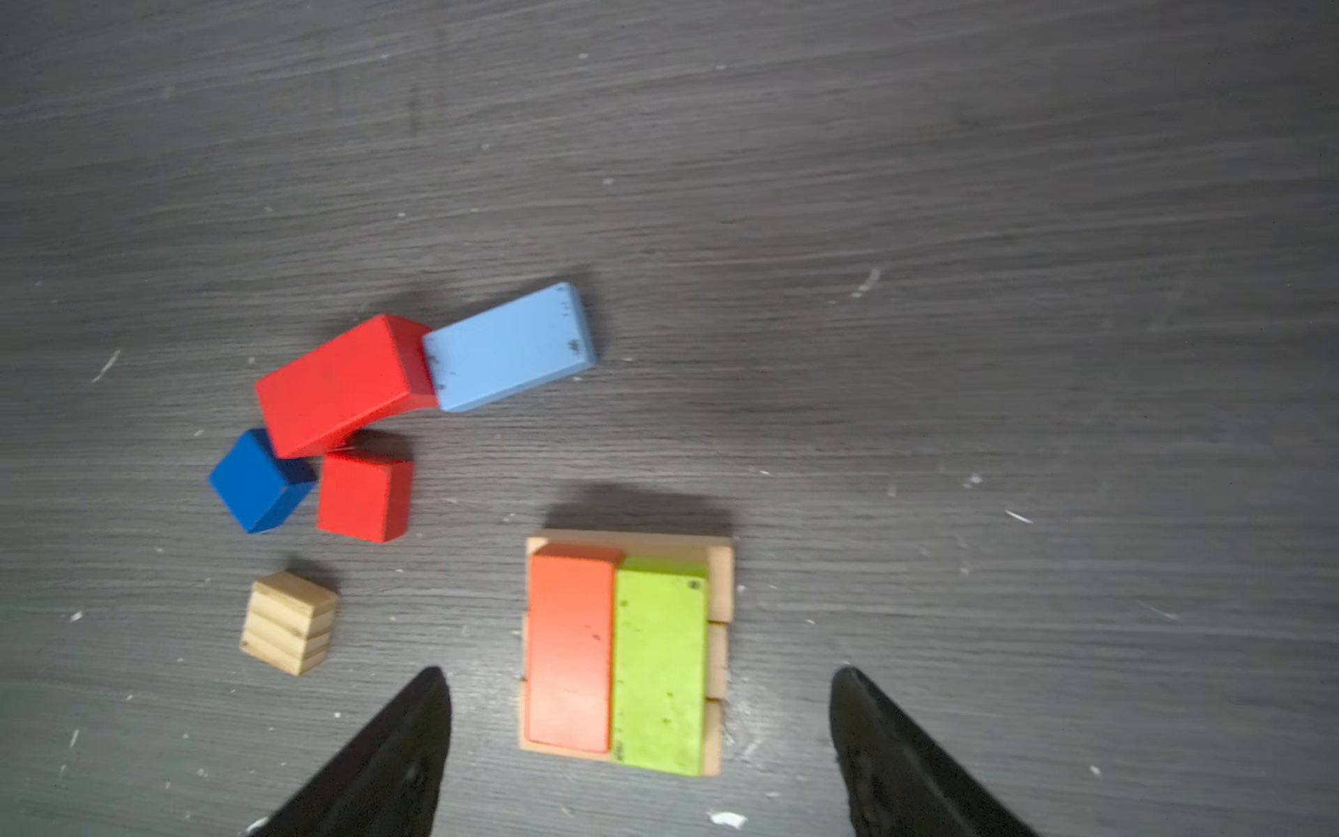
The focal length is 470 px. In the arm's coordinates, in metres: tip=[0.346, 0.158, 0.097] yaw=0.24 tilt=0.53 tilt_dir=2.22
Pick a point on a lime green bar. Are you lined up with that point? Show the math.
Lime green bar: at (657, 588)
Spot straight below the gripper: (683, 591)
Gap right in the picture ≈ -0.008 m
Gap up in the picture ≈ 0.001 m
Picture right, in the arm's axes = (cos(yaw), sin(yaw)) = (cos(0.24), sin(0.24)) = (0.971, 0.238)
Picture up, in the arm's axes = (-sin(yaw), cos(yaw)) = (-0.238, 0.971)
Move = gap right × picture right + gap up × picture up = -0.008 × (0.971, 0.238) + 0.001 × (-0.238, 0.971) = (-0.008, -0.001) m
Target = tip + move = (0.346, 0.158) + (-0.008, -0.001) = (0.338, 0.157) m
Length of the move = √((-0.008)² + (-0.001)²) = 0.008 m
Lined up (within 0.02 m)? 0.008 < 0.02, so yes
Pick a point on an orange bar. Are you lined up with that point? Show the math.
Orange bar: at (569, 660)
Spot straight below the gripper: (683, 591)
Gap right in the picture ≈ -0.037 m
Gap up in the picture ≈ -0.023 m
Picture right, in the arm's axes = (cos(yaw), sin(yaw)) = (cos(0.24), sin(0.24)) = (0.971, 0.238)
Picture up, in the arm's axes = (-sin(yaw), cos(yaw)) = (-0.238, 0.971)
Move = gap right × picture right + gap up × picture up = -0.037 × (0.971, 0.238) + (-0.023) × (-0.238, 0.971) = (-0.030, -0.031) m
Target = tip + move = (0.346, 0.158) + (-0.030, -0.031) = (0.316, 0.127) m
Length of the move = √((-0.030)² + (-0.031)²) = 0.043 m
Lined up (within 0.02 m)? 0.043 ≥ 0.02, so no
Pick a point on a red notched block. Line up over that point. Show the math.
Red notched block: at (360, 381)
Spot straight below the gripper: (683, 591)
Gap right in the picture ≈ -0.116 m
Gap up in the picture ≈ 0.065 m
Picture right, in the arm's axes = (cos(yaw), sin(yaw)) = (cos(0.24), sin(0.24)) = (0.971, 0.238)
Picture up, in the arm's axes = (-sin(yaw), cos(yaw)) = (-0.238, 0.971)
Move = gap right × picture right + gap up × picture up = -0.116 × (0.971, 0.238) + 0.065 × (-0.238, 0.971) = (-0.128, 0.036) m
Target = tip + move = (0.346, 0.158) + (-0.128, 0.036) = (0.218, 0.194) m
Length of the move = √((-0.128)² + 0.036²) = 0.133 m
Lined up to begin with (within 0.02 m)? 0.133 ≥ 0.02, so no
